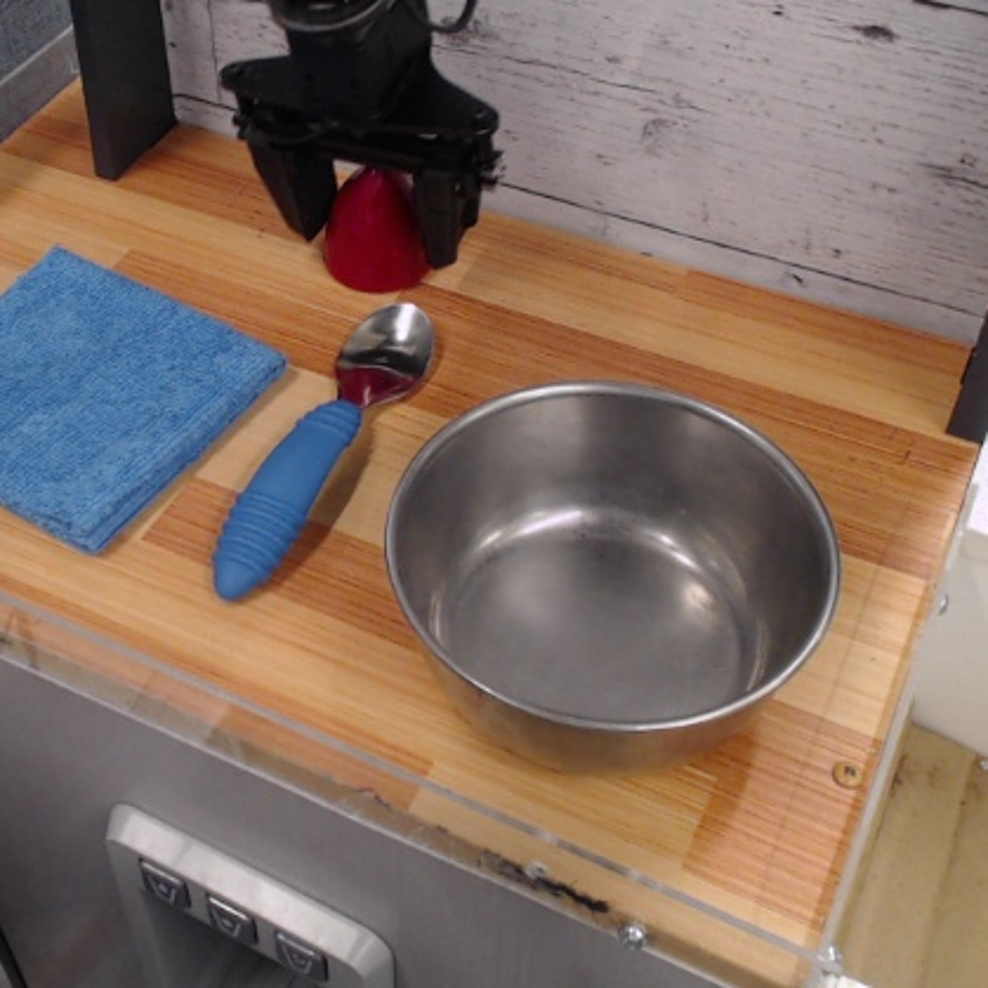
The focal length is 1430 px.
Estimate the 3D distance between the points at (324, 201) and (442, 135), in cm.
8.6
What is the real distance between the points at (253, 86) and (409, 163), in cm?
6.0
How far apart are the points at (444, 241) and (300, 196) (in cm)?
5.9
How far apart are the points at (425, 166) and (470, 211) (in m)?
0.042
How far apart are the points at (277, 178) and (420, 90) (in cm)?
6.6
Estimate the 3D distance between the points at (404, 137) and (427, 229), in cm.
3.3
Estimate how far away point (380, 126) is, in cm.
47.1
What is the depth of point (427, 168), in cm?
47.6
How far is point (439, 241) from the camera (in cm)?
50.2
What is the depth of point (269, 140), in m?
0.500
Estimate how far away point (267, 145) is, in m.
0.499
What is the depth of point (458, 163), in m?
0.475
